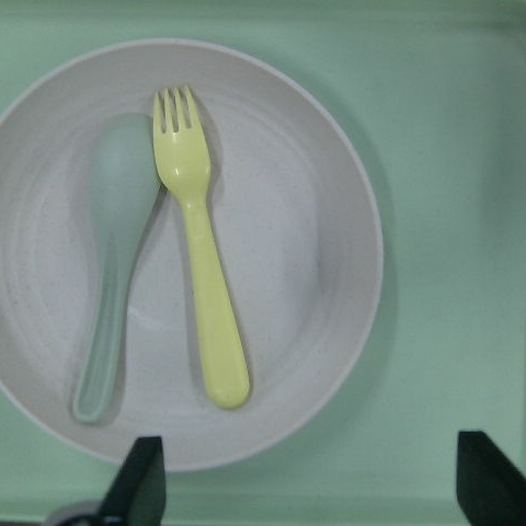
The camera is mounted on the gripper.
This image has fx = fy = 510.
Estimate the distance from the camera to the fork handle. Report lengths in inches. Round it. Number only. 10
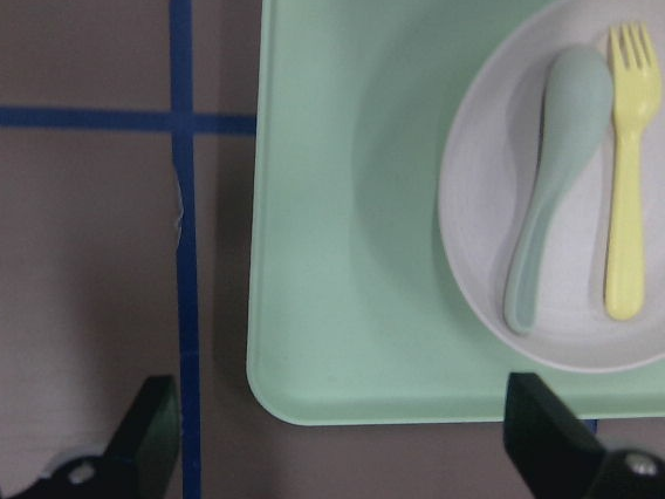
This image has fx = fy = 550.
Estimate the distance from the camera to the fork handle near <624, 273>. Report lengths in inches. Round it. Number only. 12
